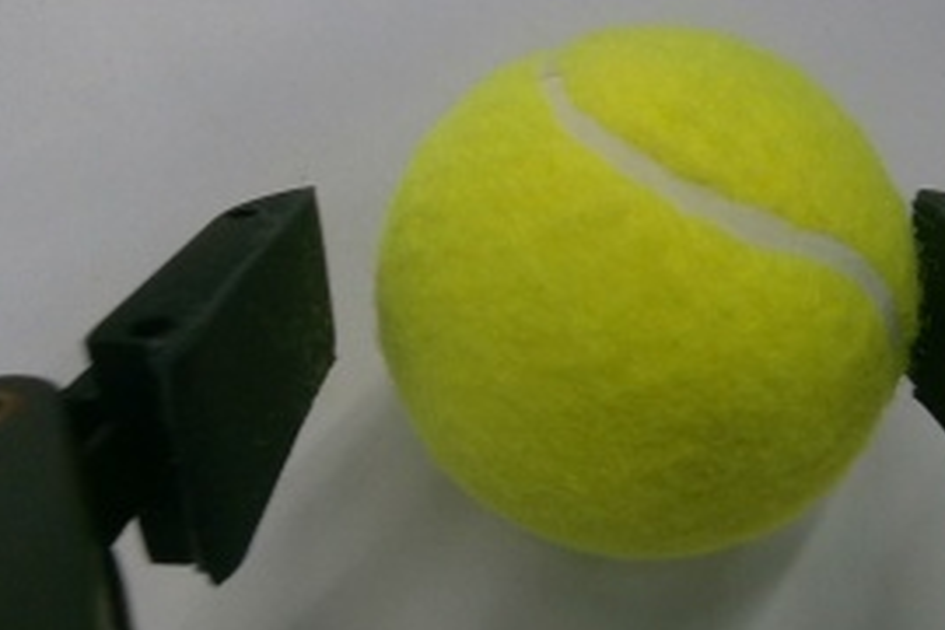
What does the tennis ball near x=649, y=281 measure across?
2.0 inches
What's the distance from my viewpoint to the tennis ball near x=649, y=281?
2.6 inches
